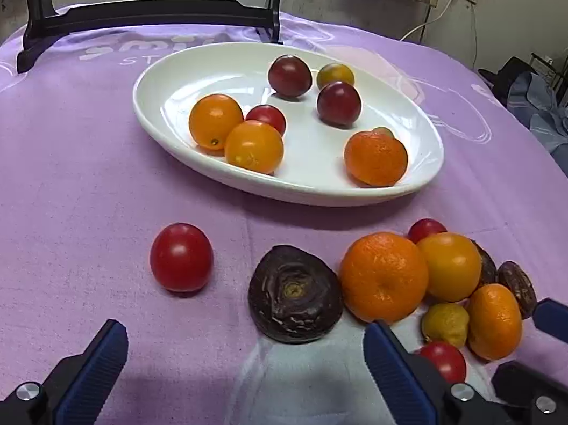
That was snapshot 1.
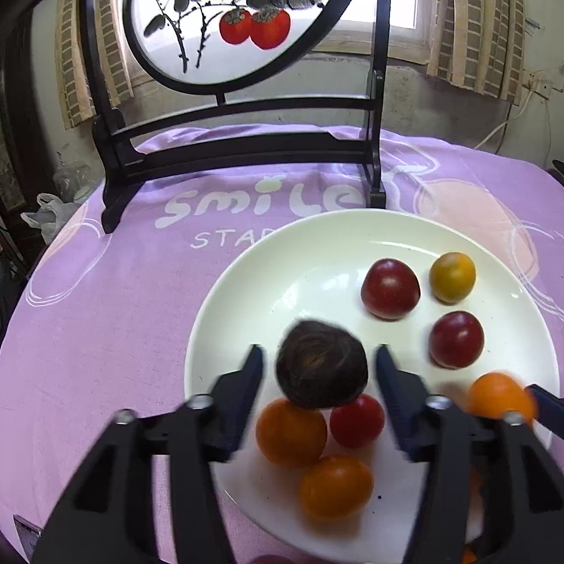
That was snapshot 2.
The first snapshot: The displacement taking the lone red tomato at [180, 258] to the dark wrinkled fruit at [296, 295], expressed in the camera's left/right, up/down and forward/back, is 0.052 meters to the right, 0.017 meters down and 0.001 meters forward.
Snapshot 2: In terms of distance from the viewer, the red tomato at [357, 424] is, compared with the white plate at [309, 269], closer.
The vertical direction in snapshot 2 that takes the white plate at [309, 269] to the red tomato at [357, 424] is down.
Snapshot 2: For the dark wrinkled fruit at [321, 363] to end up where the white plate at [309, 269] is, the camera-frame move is 0.008 meters to the left, 0.045 meters up and 0.104 meters forward.
